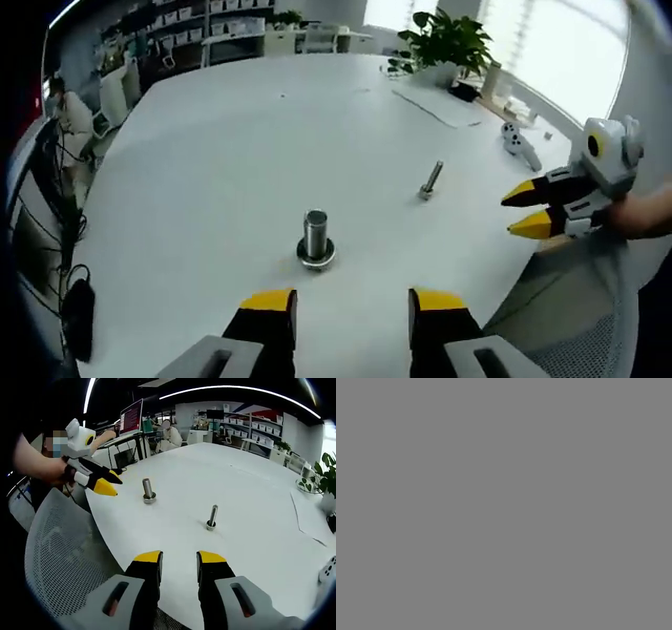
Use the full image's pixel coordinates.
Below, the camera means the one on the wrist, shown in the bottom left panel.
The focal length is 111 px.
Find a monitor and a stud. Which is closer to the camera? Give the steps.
Monitor: pixel (131, 417), depth ≈ 57.1 cm
Stud: pixel (148, 490), depth ≈ 28.2 cm
Comparison: 28.2 < 57.1
Closer: stud
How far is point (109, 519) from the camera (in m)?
0.264
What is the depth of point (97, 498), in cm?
35.4
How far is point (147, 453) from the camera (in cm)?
235.7
